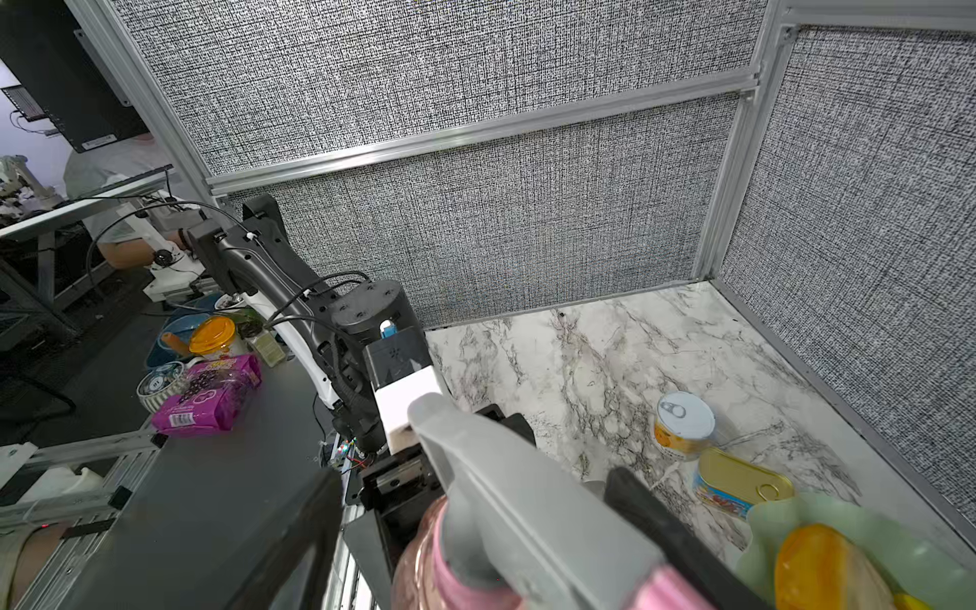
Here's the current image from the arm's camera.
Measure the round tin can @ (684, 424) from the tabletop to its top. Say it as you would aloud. six centimetres
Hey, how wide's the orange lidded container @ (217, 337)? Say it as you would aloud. eleven centimetres
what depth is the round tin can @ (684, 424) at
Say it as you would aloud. forty-nine centimetres
